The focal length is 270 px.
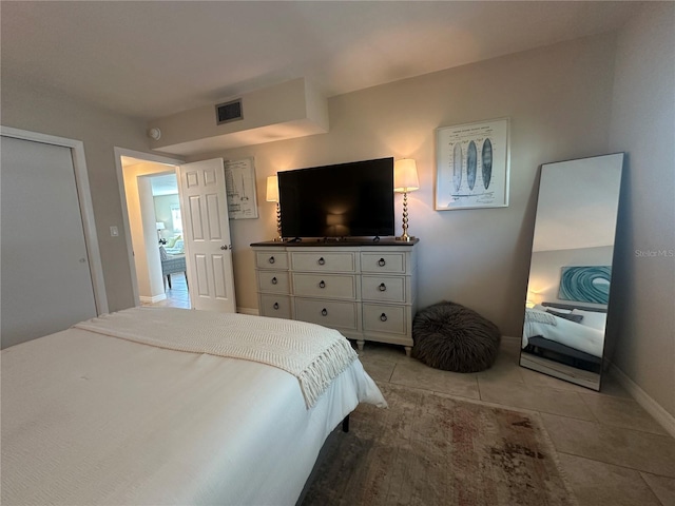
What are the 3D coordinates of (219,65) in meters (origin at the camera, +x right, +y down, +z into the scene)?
(-0.94, -1.50, 2.18)

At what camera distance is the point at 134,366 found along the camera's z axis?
1.11m

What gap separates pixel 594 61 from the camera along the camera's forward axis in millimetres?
2035

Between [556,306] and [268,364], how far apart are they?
7.12 ft

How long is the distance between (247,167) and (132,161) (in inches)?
79.5

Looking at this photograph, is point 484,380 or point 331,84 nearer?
point 484,380

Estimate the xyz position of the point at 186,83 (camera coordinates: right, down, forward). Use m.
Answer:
(-1.34, -1.50, 2.42)

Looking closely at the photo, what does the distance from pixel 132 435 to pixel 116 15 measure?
2.24 meters

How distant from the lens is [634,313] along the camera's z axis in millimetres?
1799

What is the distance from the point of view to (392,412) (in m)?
1.72

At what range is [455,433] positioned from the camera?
153cm

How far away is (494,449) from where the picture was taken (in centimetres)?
142

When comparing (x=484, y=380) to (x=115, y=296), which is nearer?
(x=484, y=380)

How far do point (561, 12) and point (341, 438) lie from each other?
298 cm

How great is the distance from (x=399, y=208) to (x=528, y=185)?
109 centimetres

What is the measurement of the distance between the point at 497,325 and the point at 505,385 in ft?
2.19

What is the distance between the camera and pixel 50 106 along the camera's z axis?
95.4 inches

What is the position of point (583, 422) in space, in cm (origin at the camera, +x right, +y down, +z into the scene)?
(143, 98, 158)

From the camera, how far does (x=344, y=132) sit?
281cm

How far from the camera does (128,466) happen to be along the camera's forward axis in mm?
646

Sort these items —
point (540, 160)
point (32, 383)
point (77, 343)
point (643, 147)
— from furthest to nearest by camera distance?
point (540, 160) → point (643, 147) → point (77, 343) → point (32, 383)

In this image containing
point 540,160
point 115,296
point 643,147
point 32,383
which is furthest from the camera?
point 115,296
